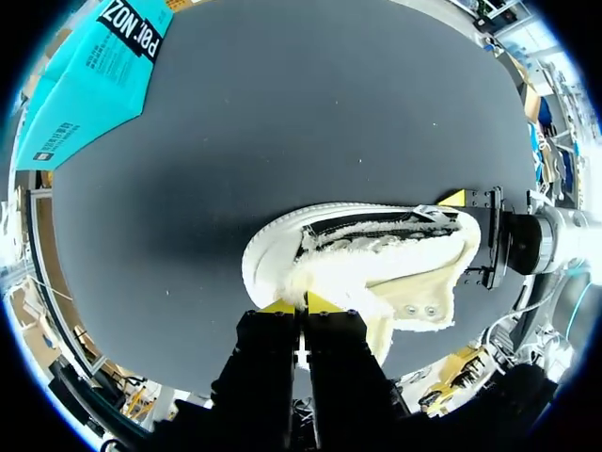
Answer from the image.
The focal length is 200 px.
Tell me the distance from the camera to the point at (356,125). In centimetres, please.

Around 18.6 centimetres

camera to the point at (356,213) distance pls
In centimetres, please.

Around 19.0 centimetres

How far into the scene is the point at (229,297), counting from the camera (centimetres)?

Around 19.9 centimetres

Calculate the distance from the point at (451,174) to the point at (356,125). In centimetres, please.

Around 14.2 centimetres

please estimate depth for the point at (381,178)
In centimetres, please.

Around 19.4 centimetres

Work out how far the point at (440,197) is from the camera's viewpoint. In centimetres, please.

Around 20.3 centimetres

Could you estimate how far the point at (451,174) is from the camera (centimetres)?

Around 20.0 centimetres

How much distance separates the camera from the point at (208,217) (centimetres)?

Around 18.7 centimetres

